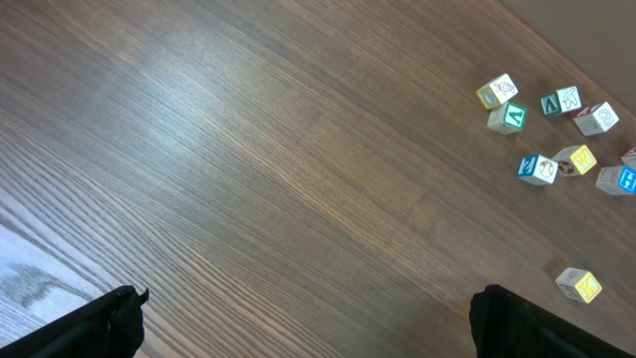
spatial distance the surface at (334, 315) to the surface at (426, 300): 12 cm
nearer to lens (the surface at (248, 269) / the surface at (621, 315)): the surface at (248, 269)
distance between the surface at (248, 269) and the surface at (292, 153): 15 cm
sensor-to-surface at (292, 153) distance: 43 cm
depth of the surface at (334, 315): 42 cm
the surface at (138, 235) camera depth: 39 cm
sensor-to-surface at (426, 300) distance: 44 cm
